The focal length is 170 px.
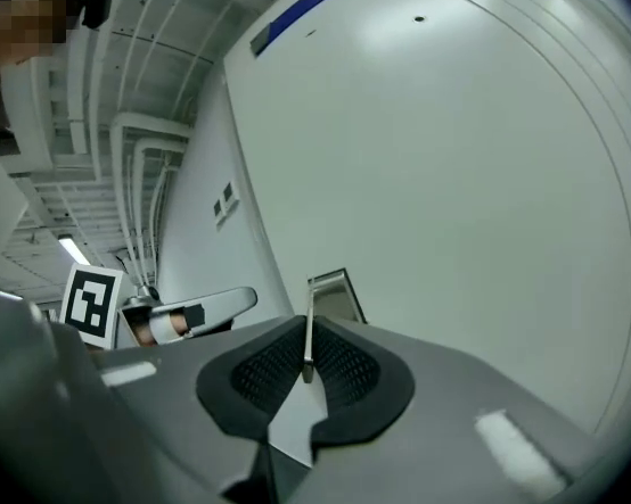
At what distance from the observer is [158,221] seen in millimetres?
1562

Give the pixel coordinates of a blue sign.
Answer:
[296, 11]

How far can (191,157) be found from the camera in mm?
769

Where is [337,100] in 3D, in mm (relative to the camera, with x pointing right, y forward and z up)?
(36, 206, 231)

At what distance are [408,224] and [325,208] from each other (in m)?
0.116

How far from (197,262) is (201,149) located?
590mm

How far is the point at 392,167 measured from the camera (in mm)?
188

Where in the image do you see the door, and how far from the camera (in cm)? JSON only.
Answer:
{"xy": [456, 175], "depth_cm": 15.2}

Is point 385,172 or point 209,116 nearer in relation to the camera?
point 385,172

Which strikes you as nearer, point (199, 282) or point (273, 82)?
point (273, 82)

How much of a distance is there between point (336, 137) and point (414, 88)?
0.129 meters

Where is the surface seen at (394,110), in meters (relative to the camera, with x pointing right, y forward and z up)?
(0.106, 0.170, 0.181)

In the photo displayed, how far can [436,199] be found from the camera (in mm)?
169

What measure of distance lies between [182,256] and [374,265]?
127.0 centimetres

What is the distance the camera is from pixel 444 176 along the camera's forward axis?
159mm

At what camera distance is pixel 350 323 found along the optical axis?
0.092m

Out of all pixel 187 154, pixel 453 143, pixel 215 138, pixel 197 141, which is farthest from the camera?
pixel 187 154

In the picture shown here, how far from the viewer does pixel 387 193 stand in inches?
7.77

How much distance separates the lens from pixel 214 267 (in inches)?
26.46
